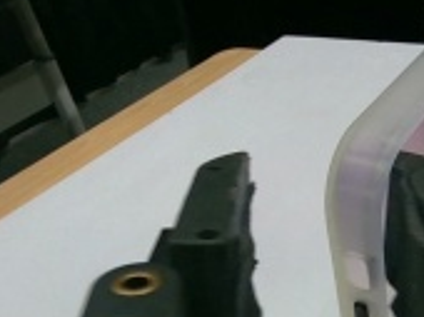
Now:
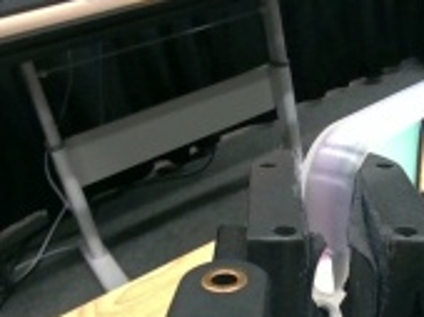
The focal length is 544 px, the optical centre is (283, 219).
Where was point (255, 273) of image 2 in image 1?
on the gripper
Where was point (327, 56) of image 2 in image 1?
[110, 40]
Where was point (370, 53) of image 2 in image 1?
[155, 32]
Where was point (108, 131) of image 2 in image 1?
out of view
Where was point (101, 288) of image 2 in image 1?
out of view
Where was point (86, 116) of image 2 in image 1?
out of view
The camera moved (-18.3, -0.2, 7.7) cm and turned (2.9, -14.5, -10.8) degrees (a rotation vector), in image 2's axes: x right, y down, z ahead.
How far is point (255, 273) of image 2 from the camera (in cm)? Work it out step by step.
Same point in image 1: it moves with the camera, so can't triangulate
Depth ≈ 7.8 cm
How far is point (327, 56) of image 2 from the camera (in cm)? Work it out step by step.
Same point in image 1: (110, 40)
Lens distortion: small
Without the rotation = (110, 40) rotated by (-2.9, 14.5, 10.8) degrees = (285, 61)
Shift in x = 285 − 327 = -42 px
Pixels from centre = 285 − 283 = 2 px
Depth = (focal length × move right − pixels from centre × move ahead) / shift = (544 × (-18.3) − 2 × 7.7) / (-42) = (-9955.2 − 15.4) / (-42) = -9970.6 / (-42) = 237.4 cm
